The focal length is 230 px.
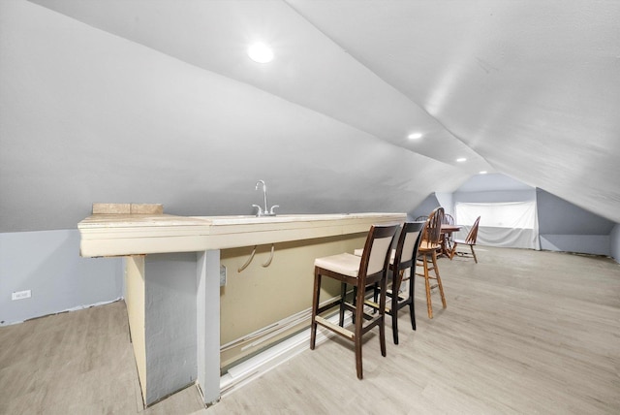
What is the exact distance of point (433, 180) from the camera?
6504 millimetres

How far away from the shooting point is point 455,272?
416cm

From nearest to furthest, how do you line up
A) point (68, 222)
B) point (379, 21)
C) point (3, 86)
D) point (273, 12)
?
point (379, 21) < point (273, 12) < point (3, 86) < point (68, 222)

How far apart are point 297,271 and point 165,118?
1.77 metres

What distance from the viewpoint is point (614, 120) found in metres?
1.10

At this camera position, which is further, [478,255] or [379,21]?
[478,255]

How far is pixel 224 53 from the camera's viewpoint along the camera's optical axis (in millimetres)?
1584

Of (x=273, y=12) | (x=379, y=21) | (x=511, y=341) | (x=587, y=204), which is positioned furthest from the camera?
(x=587, y=204)

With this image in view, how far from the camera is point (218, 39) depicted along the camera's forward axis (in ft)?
4.72

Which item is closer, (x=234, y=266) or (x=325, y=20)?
(x=325, y=20)

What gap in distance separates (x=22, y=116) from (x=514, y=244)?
9.72m

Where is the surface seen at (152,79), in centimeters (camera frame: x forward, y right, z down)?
(174, -118, -95)

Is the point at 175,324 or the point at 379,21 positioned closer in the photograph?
the point at 379,21

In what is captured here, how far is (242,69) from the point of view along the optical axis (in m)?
1.77

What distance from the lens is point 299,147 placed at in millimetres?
3031

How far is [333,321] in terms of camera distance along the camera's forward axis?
2279 millimetres

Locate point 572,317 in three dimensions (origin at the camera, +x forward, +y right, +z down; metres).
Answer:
(2.54, 2.86, 1.20)

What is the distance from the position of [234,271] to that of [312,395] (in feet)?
3.05

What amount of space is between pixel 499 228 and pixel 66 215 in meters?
9.45

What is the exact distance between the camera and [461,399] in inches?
56.4

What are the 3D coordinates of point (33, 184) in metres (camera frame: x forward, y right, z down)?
(2.04, -2.42, -0.20)

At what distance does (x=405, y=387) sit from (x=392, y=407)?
0.67 ft

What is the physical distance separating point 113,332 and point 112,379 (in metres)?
0.87
